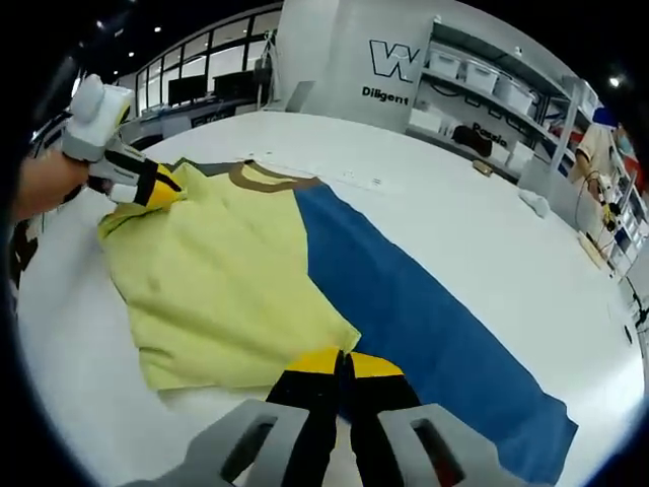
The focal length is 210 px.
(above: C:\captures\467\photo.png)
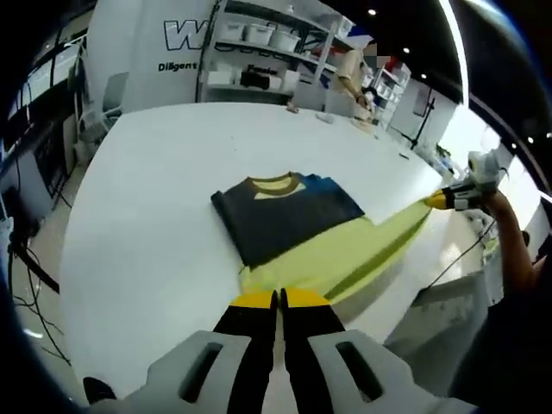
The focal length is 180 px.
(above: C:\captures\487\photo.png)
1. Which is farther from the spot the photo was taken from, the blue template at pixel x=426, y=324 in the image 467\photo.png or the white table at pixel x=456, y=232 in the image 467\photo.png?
the white table
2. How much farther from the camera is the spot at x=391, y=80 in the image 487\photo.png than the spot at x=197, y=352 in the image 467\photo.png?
2794 millimeters
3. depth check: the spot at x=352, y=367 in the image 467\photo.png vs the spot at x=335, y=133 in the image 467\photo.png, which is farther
the spot at x=335, y=133 in the image 467\photo.png
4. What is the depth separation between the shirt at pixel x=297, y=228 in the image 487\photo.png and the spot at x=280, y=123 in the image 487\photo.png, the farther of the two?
454 millimeters
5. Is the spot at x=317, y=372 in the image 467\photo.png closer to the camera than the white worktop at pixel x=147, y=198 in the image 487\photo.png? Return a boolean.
true
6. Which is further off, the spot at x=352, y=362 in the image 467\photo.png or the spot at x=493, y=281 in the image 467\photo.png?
the spot at x=493, y=281 in the image 467\photo.png
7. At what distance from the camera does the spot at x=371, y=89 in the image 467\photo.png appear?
1821 millimeters
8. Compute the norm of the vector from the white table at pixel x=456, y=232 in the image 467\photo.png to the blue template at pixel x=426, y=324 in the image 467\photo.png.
156 millimeters
